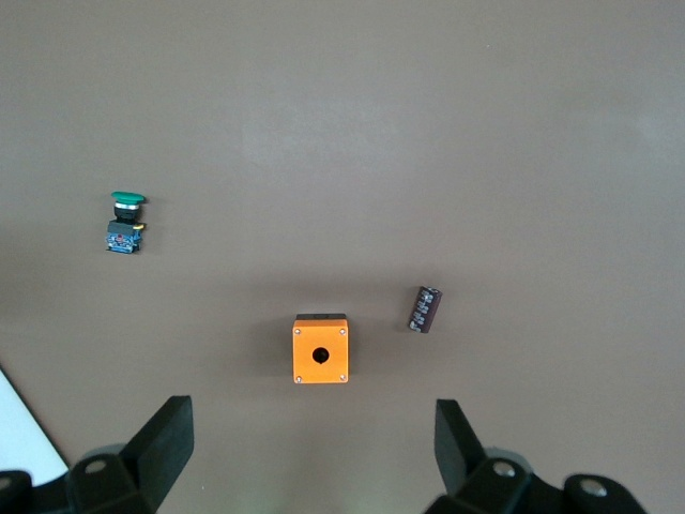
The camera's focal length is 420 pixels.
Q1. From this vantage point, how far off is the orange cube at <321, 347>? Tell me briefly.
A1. The camera is 544 mm from the orange cube at <321, 347>.

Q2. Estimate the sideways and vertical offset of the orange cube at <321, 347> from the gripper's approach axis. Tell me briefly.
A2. You'd move 17 mm to the left and 100 mm down.

